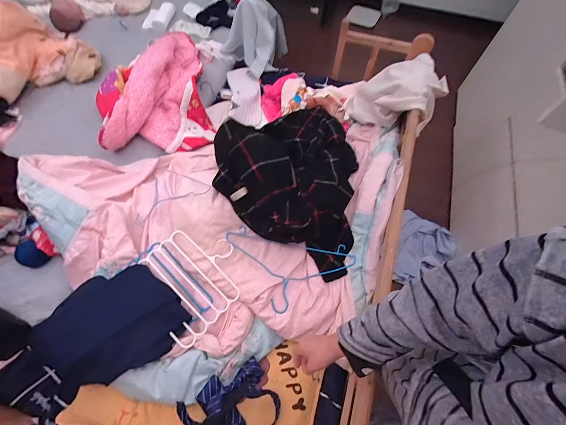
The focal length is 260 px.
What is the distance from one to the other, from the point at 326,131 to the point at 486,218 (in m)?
1.270

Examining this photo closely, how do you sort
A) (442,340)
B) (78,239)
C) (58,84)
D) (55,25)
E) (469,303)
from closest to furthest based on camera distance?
(469,303) → (442,340) → (78,239) → (58,84) → (55,25)

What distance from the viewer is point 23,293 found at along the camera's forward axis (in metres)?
0.849

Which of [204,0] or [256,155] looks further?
[204,0]

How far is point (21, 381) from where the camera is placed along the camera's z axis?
763 millimetres

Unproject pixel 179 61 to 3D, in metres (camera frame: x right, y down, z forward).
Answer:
(-0.529, -0.773, 1.354)

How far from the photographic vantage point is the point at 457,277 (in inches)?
13.28

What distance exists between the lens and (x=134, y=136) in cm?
113.3

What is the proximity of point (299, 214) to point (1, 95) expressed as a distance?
1.488 metres

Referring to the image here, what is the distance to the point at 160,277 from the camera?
0.779m

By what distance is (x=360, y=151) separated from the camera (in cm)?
115.3

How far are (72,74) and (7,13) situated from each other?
284 mm

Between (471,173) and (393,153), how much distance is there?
2.852 feet

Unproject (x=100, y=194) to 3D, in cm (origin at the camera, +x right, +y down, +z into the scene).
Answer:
(-67.6, -6.7, 98.9)

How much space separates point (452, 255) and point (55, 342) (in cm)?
169.0

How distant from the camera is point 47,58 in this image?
1288 millimetres

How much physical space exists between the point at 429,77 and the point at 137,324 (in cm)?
133.2

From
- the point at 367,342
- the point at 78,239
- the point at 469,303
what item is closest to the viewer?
the point at 469,303

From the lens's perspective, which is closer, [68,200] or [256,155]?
[256,155]

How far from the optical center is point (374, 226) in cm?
84.1

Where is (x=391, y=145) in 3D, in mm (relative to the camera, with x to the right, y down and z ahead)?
(420, -260, 1019)

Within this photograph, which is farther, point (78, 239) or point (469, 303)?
point (78, 239)

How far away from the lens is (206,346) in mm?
738
